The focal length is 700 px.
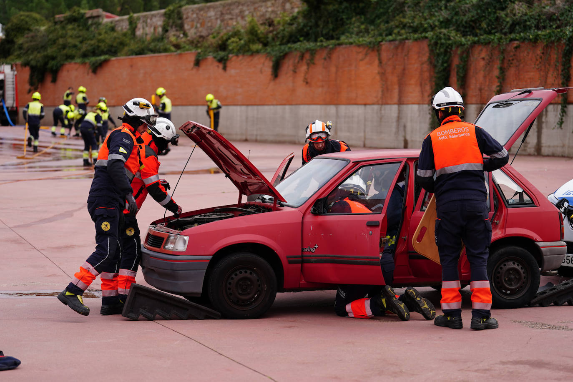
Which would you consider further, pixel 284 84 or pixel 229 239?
pixel 284 84

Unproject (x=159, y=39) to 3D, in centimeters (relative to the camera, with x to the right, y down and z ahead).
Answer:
(-719, -859, 4000)

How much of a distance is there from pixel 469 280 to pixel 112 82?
35223mm

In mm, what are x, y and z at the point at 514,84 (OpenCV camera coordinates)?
(7372, -3460, 22781)

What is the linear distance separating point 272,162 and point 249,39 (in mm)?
12192

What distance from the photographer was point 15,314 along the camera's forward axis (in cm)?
645

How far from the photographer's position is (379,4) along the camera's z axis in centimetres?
2884

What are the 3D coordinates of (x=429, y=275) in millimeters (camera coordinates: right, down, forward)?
(1340, 792, 6605)

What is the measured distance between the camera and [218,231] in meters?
6.23

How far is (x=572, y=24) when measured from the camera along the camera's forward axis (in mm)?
21594

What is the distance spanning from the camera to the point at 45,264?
8758mm

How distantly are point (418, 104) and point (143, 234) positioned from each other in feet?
56.1

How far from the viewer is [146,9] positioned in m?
69.9

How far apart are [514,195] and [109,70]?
35.5 m

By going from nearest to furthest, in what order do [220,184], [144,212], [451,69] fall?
[144,212], [220,184], [451,69]

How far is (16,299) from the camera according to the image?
7160mm

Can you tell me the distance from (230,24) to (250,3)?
1662 mm

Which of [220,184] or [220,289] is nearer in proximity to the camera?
[220,289]

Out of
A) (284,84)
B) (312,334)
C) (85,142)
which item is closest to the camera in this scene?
(312,334)

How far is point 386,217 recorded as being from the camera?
654 cm

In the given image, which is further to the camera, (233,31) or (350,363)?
(233,31)

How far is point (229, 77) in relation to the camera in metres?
32.9

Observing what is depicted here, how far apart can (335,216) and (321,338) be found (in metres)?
1.24
